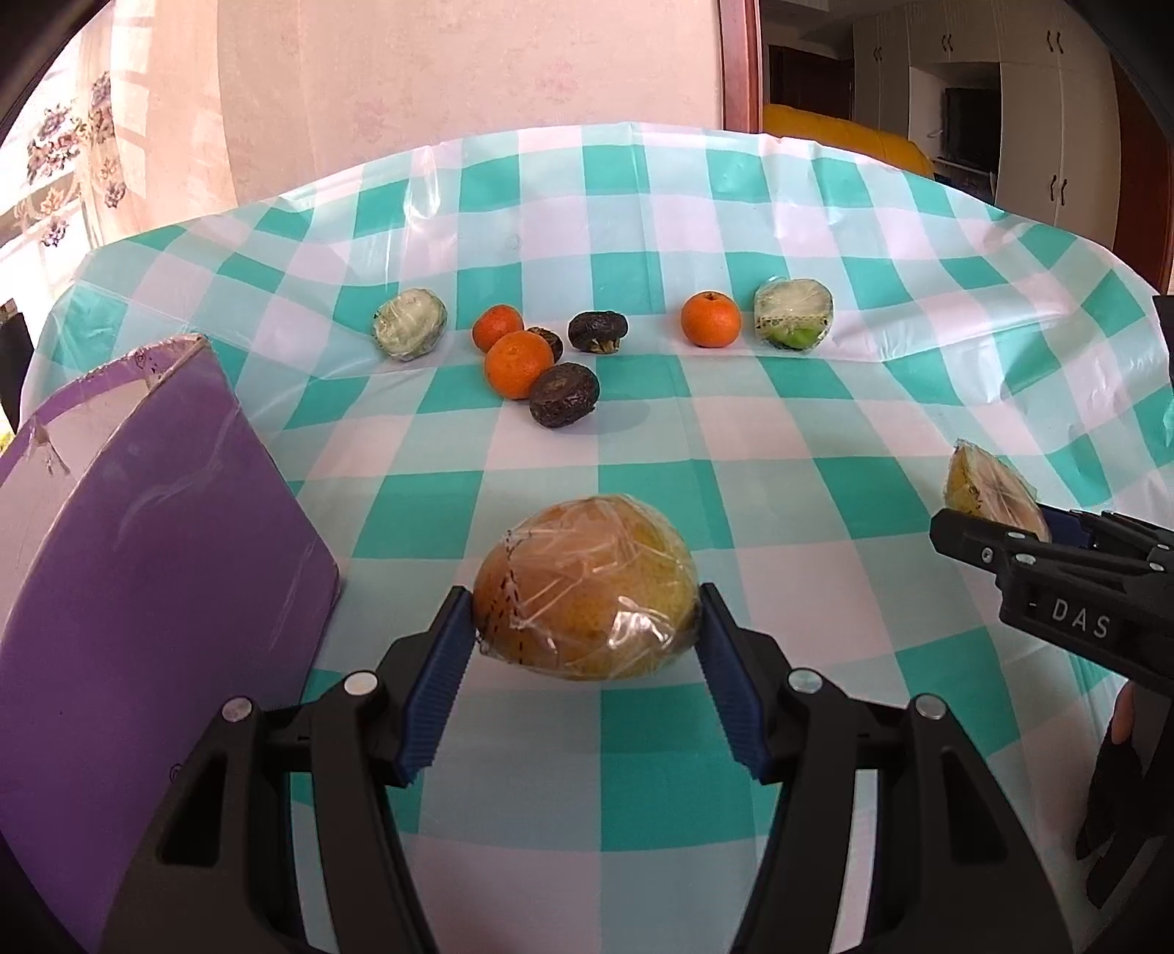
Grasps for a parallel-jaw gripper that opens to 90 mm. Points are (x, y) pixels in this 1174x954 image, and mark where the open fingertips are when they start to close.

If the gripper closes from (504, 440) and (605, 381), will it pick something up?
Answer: Yes

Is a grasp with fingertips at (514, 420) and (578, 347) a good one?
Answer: No

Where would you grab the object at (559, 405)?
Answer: [[483, 418], [581, 362]]

